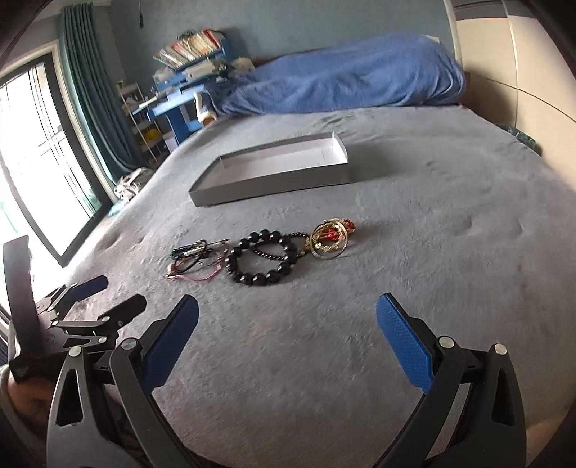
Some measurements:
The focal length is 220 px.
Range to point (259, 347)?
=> 0.180m
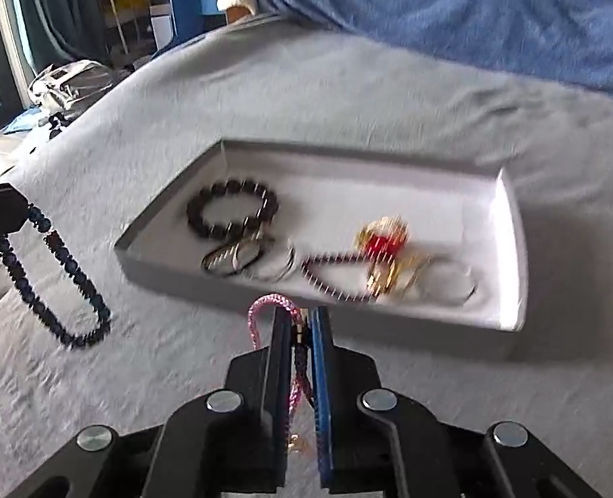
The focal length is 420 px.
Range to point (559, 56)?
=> 0.674m
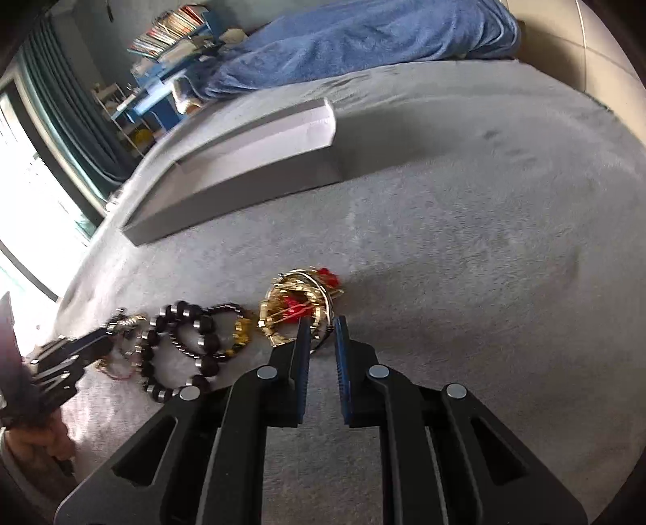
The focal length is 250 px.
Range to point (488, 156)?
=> 0.180m
